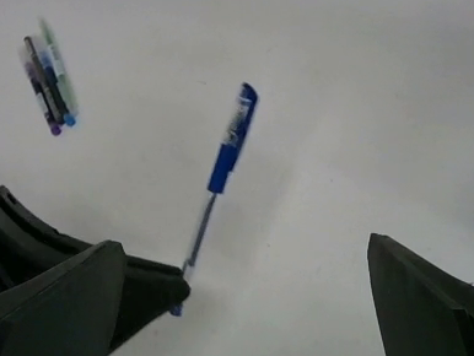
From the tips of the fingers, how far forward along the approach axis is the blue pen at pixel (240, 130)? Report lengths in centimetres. 20 cm.
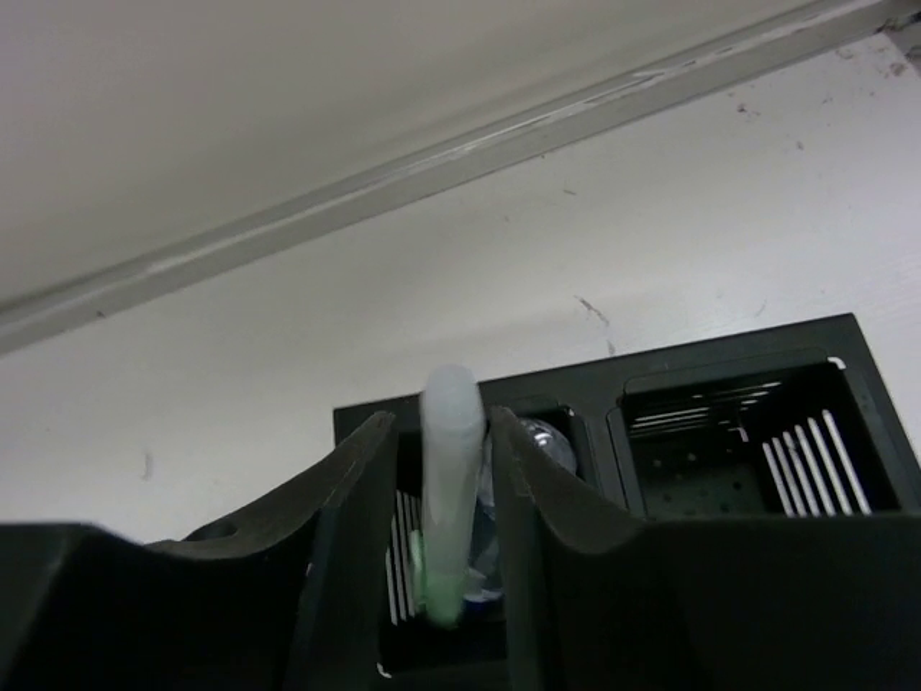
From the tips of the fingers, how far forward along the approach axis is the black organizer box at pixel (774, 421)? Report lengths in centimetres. 5 cm.
